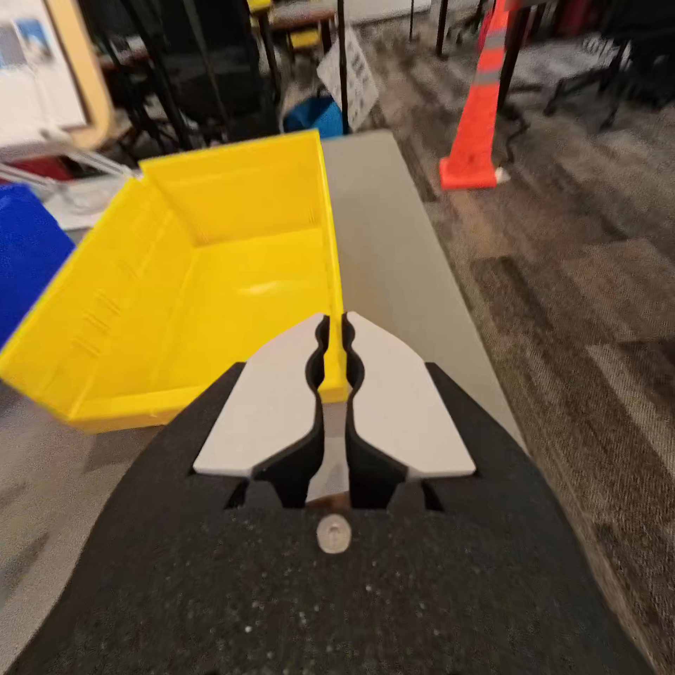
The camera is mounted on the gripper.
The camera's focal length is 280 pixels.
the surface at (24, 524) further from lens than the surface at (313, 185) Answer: No.
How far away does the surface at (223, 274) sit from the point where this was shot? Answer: Around 0.356 metres.
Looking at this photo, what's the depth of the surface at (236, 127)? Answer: Around 1.295 metres.
